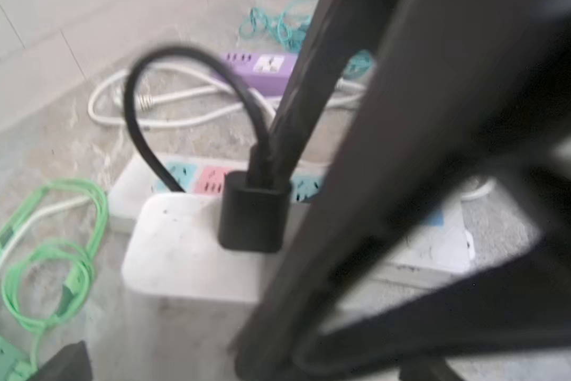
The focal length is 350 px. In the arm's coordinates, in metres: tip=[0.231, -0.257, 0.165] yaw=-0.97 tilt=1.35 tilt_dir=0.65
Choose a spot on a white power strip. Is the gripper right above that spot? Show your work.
White power strip: pixel (433, 255)
Spot straight below the gripper: (239, 362)
Gap right in the picture ~ 0.112 m
Gap up in the picture ~ 0.106 m
Picture right, in the arm's axes = (cos(yaw), sin(yaw)) = (cos(-0.97), sin(-0.97)) = (0.565, -0.825)
Picture up, in the arm's axes = (-sin(yaw), cos(yaw)) = (0.825, 0.565)
Move = gap right * picture right + gap up * picture up = 0.112 * (0.565, -0.825) + 0.106 * (0.825, 0.565) = (0.151, -0.033) m
Goal = tip + move = (0.231, -0.257) + (0.151, -0.033) = (0.382, -0.290) m
Distance to move = sqrt(0.151**2 + (-0.033)**2) = 0.155 m
Lined up (within 0.02 m)? 0.155 >= 0.02, so no
